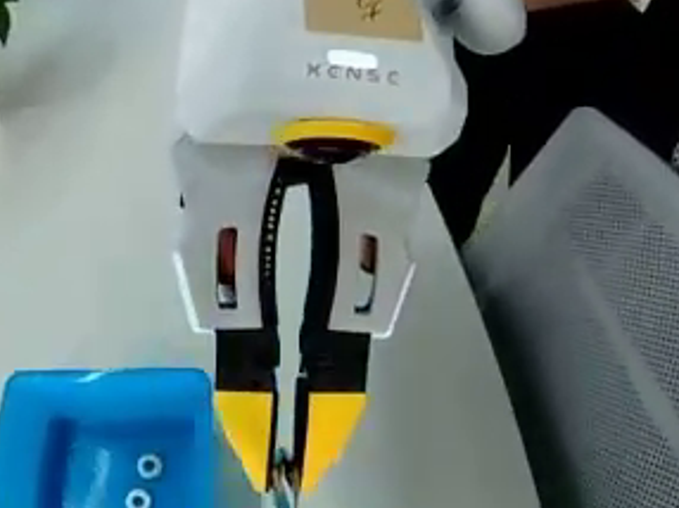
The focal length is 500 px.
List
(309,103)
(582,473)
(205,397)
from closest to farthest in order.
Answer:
(309,103) < (205,397) < (582,473)

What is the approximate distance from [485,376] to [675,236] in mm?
160

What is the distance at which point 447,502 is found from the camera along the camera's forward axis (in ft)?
0.858

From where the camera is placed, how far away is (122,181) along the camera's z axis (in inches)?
17.41

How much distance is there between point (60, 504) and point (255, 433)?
16.6cm

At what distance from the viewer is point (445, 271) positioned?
1.290 ft

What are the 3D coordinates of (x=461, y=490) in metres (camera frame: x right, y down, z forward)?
(0.075, 0.137, 0.267)

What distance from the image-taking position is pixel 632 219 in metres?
0.296

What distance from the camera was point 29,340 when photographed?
1.010 ft

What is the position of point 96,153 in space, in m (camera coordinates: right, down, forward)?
(-0.251, -0.111, 0.475)

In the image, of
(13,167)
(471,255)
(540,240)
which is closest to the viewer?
(540,240)

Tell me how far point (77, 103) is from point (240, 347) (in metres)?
0.542

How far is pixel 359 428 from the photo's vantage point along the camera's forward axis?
0.292m

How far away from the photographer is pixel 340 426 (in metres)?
0.170

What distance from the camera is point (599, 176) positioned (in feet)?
1.048

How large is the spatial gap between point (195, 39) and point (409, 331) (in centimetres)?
27.6

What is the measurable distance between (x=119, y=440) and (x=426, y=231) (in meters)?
0.292

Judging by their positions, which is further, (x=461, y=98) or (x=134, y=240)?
(x=134, y=240)

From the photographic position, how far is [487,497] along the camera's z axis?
26.5cm

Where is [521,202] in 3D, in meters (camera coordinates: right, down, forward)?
(0.141, -0.041, 0.371)

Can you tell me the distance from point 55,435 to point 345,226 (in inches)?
9.04

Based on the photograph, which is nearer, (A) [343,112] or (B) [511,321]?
(A) [343,112]

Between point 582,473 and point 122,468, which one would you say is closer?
point 122,468
